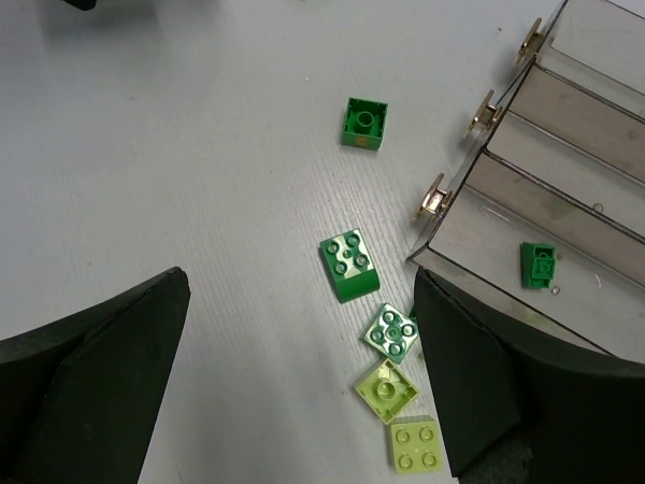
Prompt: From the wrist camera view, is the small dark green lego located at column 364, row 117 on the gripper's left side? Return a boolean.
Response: False

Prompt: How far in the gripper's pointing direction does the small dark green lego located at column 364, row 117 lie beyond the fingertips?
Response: 20.2 cm.

